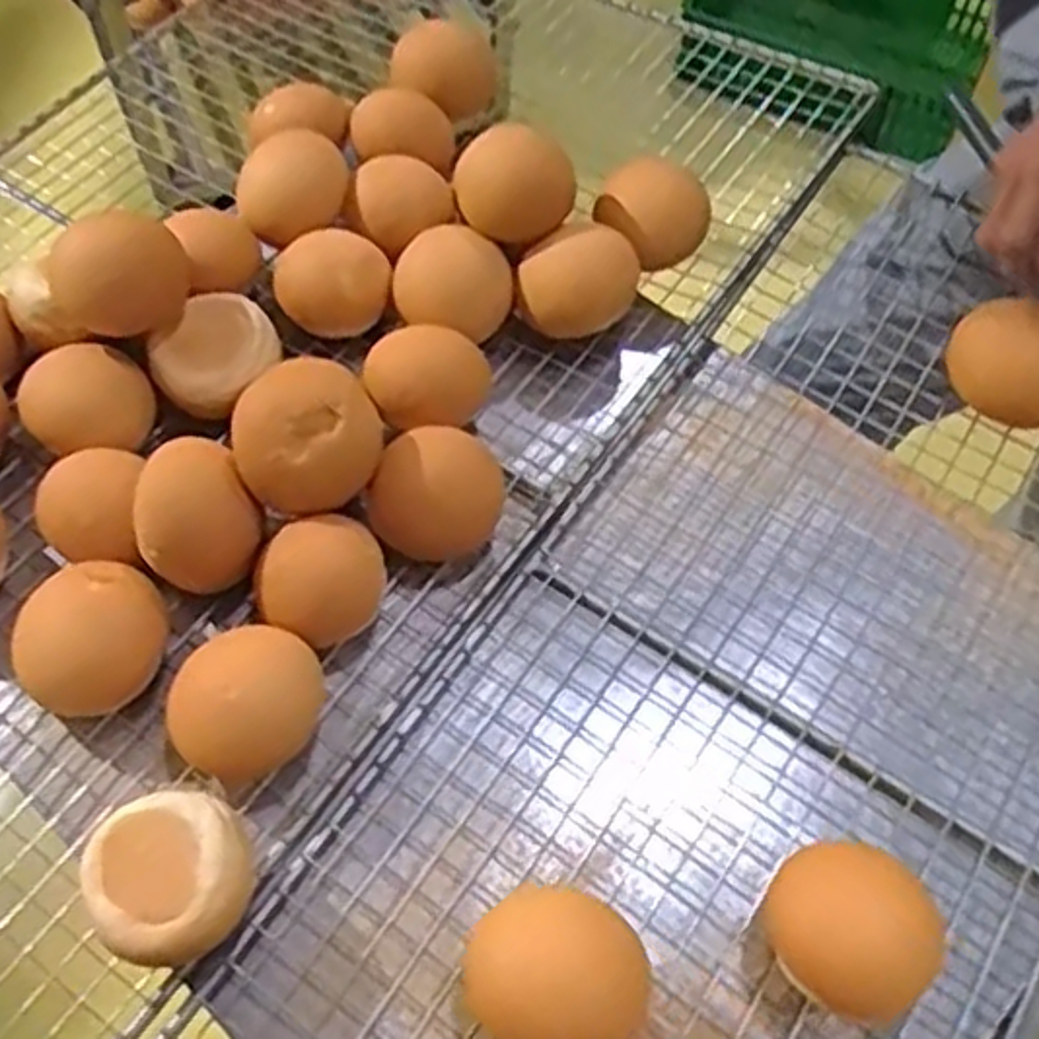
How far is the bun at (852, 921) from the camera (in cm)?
54.2
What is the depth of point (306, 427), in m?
0.607
